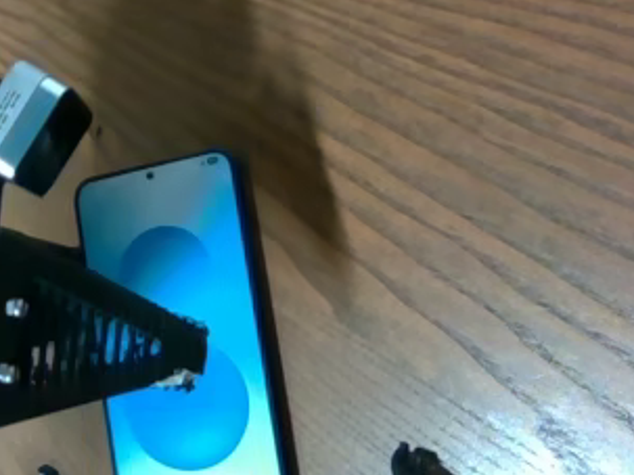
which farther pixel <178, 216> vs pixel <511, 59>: pixel <178, 216>
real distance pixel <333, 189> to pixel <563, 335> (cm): 9
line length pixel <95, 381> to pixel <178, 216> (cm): 9
